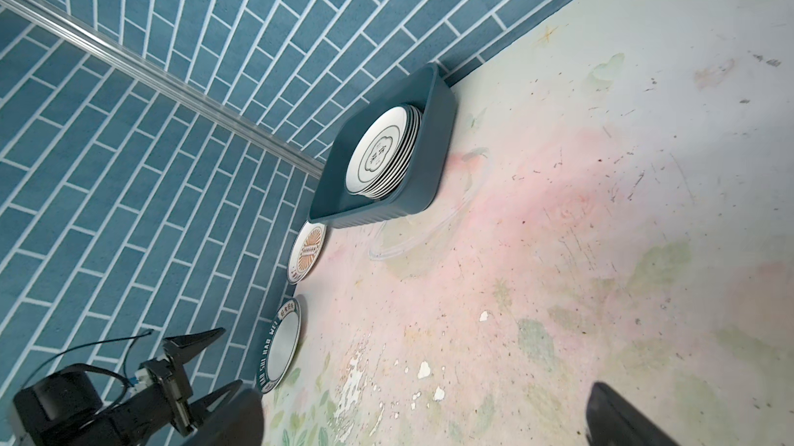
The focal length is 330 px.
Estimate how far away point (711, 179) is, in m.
0.26
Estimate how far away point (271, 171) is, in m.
0.89
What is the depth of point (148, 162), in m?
0.71
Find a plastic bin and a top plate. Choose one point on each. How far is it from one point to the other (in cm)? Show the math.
Plastic bin: at (412, 93), depth ≈ 62.2 cm
Top plate: at (376, 148), depth ≈ 60.3 cm
Difference across the image ≈ 11.9 cm
Depth difference = 62.2 − 60.3 = 1.9 cm
Distance = √(difference across the image² + depth difference²) = √(11.9² + 1.9²) = 12.1 cm
